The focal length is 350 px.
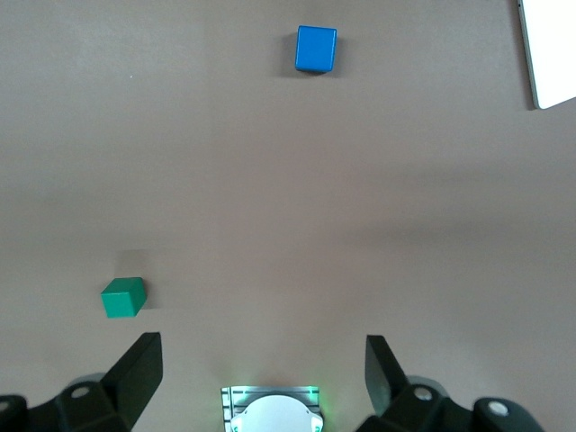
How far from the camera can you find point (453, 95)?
510 mm

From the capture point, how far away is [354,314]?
63.9 centimetres

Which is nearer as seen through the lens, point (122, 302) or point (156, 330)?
point (122, 302)

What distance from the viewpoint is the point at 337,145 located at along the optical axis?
1.752ft

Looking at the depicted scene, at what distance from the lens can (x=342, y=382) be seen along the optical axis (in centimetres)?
69.3

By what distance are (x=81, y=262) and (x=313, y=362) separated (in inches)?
18.18

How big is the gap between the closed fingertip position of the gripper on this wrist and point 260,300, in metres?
0.473

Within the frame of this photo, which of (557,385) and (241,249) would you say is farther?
(557,385)

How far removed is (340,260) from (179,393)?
0.433 metres

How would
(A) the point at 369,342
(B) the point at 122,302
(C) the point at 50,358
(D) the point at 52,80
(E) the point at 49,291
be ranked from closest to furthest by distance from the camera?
(A) the point at 369,342 < (D) the point at 52,80 < (B) the point at 122,302 < (E) the point at 49,291 < (C) the point at 50,358

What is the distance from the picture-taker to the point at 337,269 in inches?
23.86

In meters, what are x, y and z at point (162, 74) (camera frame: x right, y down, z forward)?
(-0.184, -0.206, 0.497)

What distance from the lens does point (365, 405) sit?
716 millimetres

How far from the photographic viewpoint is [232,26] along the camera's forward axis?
478 millimetres

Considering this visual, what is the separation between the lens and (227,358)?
671 mm

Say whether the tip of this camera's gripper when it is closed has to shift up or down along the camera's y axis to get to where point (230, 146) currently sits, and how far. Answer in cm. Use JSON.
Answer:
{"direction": "up", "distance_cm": 16.9}

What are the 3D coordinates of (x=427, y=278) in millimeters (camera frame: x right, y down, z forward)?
(242, 108, 614)

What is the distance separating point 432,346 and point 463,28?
54.3 centimetres

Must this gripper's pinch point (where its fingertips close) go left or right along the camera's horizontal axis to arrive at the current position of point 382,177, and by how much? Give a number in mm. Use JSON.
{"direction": "right", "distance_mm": 156}

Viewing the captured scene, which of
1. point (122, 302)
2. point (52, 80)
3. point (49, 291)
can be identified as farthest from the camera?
point (49, 291)

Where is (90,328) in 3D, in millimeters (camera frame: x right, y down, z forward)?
(-373, 208, 645)

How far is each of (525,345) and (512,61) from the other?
51.9 cm

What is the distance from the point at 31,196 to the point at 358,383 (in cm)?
68.0

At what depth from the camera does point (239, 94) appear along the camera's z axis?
508mm

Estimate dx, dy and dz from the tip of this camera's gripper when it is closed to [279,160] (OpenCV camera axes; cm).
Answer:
(-0.6, -14.8, 37.7)

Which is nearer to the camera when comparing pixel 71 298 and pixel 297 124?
pixel 297 124

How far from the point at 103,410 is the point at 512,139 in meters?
0.615
